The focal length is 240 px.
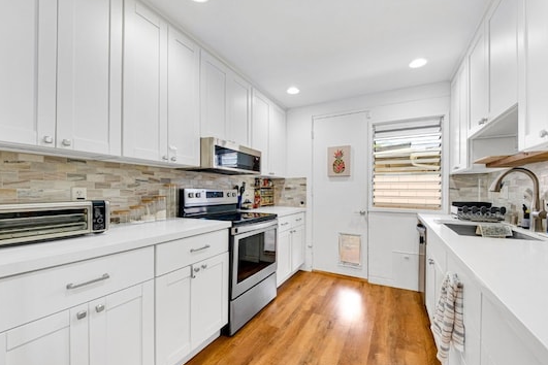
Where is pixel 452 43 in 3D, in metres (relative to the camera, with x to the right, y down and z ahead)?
(1.56, -1.20, 2.06)

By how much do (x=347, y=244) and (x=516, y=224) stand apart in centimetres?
178

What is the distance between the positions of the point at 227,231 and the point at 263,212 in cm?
87

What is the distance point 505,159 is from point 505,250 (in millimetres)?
880

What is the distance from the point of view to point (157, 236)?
4.53 feet

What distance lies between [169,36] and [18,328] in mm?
1950

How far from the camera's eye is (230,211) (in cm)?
281

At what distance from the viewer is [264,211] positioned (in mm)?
2954

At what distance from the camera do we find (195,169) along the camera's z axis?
7.80 feet

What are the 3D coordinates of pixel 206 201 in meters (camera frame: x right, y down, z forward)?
(-0.69, 0.21, 2.50)

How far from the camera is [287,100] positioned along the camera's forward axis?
137 inches

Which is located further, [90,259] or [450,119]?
[450,119]

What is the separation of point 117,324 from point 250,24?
85.6 inches

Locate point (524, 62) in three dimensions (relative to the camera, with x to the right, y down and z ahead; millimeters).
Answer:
(1259, -598, 1163)

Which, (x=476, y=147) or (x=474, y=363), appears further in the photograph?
(x=476, y=147)

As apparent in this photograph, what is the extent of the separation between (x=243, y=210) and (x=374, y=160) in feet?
6.10

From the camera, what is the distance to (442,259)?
1464 millimetres

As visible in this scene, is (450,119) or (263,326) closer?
(263,326)

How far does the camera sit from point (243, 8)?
1793 mm

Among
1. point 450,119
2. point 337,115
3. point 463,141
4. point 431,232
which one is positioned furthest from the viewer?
point 337,115

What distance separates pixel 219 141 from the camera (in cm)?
220

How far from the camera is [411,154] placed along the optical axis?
9.65 ft

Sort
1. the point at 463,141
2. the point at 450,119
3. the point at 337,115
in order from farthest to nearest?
1. the point at 337,115
2. the point at 450,119
3. the point at 463,141
